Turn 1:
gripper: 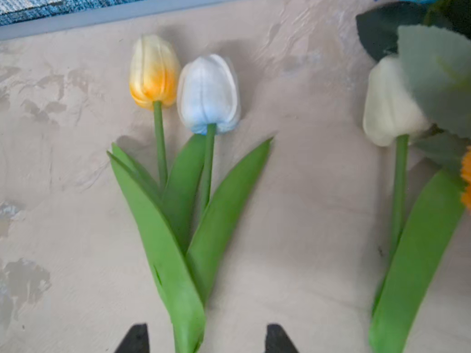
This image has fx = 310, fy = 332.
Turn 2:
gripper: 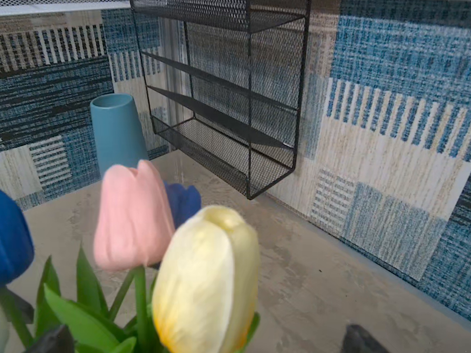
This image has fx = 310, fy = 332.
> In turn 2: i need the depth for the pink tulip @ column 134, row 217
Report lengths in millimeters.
It's 122 mm away.
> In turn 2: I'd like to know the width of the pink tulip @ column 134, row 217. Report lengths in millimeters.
Somewhere near 29 mm.
